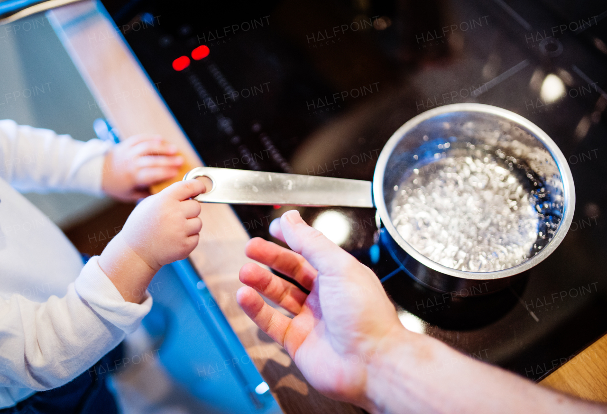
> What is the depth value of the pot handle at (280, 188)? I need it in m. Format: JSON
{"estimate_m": 0.360}
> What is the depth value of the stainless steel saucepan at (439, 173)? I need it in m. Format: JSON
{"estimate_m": 0.390}
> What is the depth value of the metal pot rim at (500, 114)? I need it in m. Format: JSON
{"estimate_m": 0.364}
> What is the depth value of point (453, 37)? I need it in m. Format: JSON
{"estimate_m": 0.447}
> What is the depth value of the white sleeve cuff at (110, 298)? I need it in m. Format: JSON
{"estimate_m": 0.353}
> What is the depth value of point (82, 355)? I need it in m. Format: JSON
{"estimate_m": 0.359}
